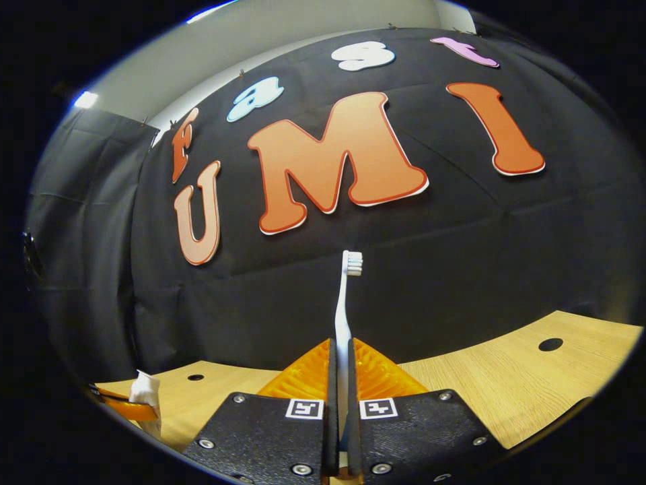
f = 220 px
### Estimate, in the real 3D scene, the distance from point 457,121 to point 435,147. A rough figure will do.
109 mm

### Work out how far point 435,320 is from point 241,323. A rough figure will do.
444 mm

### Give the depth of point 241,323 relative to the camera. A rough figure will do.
477 mm

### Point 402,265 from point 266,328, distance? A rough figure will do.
341 mm

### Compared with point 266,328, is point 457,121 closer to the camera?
Yes

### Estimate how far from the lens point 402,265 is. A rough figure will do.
360 mm

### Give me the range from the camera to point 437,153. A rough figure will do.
337 mm

